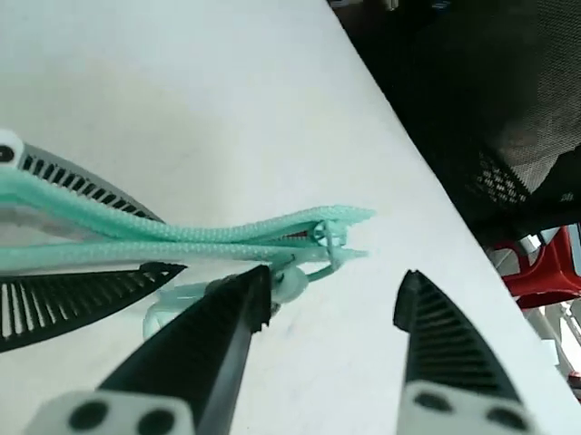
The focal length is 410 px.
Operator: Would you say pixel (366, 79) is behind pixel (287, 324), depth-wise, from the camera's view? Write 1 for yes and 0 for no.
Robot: 1
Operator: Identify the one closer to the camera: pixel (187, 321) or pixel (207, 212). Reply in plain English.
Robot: Between pixel (187, 321) and pixel (207, 212), the one closer to the camera is pixel (187, 321).
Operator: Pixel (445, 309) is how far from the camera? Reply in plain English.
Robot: From the look of it, pixel (445, 309) is 4.3 inches from the camera.
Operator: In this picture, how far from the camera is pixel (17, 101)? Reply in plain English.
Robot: The estimated depth of pixel (17, 101) from the camera is 11.4 inches.
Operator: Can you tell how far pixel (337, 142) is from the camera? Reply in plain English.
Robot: The distance between the camera and pixel (337, 142) comes out to 16.6 inches.
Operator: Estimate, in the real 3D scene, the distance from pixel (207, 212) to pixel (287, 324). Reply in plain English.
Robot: Measured point to point, pixel (207, 212) and pixel (287, 324) are 4.4 inches apart.
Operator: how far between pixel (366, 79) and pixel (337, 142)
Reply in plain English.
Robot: The vector from pixel (366, 79) to pixel (337, 142) has a length of 4.0 inches.
